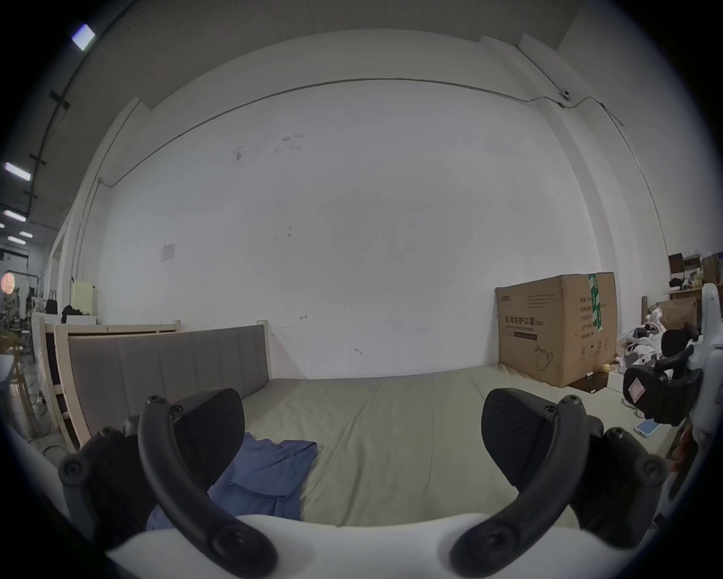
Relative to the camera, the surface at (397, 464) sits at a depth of 42.5cm.
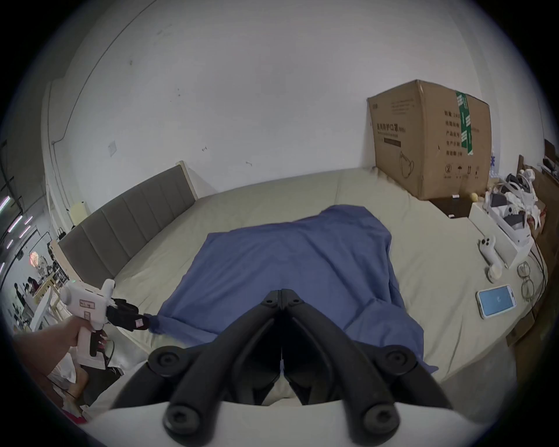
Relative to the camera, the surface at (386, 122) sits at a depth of 66.9cm.
